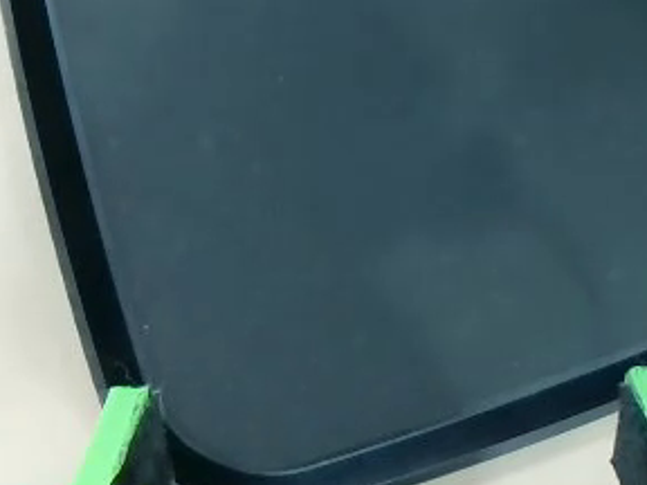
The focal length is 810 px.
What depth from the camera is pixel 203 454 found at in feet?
0.90

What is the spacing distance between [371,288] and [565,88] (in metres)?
0.10

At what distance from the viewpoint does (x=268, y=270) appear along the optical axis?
27.7 cm

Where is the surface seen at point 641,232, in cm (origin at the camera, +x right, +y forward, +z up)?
(11.4, 27.7, 0.2)

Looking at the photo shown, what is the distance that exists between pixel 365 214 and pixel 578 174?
0.08 m

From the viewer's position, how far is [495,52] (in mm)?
281

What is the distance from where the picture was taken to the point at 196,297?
0.906 ft

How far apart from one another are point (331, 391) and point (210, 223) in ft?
0.23

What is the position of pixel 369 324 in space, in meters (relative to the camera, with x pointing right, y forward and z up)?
(0.015, 0.275, -0.028)

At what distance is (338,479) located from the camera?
26.8cm

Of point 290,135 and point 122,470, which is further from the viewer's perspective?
point 290,135

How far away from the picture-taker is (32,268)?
0.28 meters

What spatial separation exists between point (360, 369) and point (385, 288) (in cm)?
2.9

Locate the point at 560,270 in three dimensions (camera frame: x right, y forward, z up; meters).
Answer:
(0.082, 0.277, -0.011)

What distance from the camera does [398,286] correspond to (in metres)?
0.28

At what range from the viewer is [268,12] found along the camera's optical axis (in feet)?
0.92

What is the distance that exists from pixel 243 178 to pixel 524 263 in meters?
0.10

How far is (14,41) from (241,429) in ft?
0.52

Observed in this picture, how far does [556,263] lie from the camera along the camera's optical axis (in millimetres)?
277

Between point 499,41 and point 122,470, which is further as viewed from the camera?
point 499,41

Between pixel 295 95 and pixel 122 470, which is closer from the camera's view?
pixel 122 470
